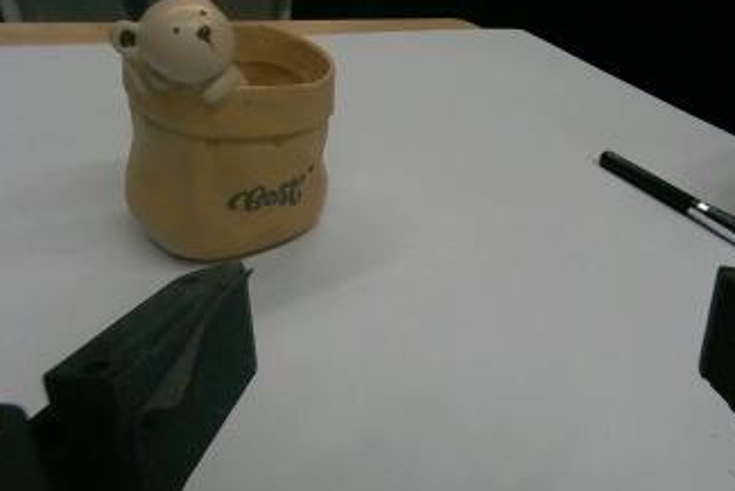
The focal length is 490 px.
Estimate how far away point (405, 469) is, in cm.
16.0
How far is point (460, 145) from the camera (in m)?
0.35
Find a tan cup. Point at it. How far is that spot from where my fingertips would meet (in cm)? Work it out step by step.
Where the fingertips would meet: pixel (472, 293), depth ≈ 11.4 cm
Tan cup: pixel (225, 166), depth ≈ 18.1 cm
Ahead = object depth - fingertip depth = 18.1 - 11.4 = 6.7 cm
Right of the fingertips ≈ -8.5 cm
Down from the fingertips ≈ -4.2 cm
Straight-line distance = sqrt(ahead^2 + right^2 + down^2) = sqrt(6.7^2 + (-8.5)^2 + (-4.2)^2) = 11.6 cm
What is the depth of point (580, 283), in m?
0.26
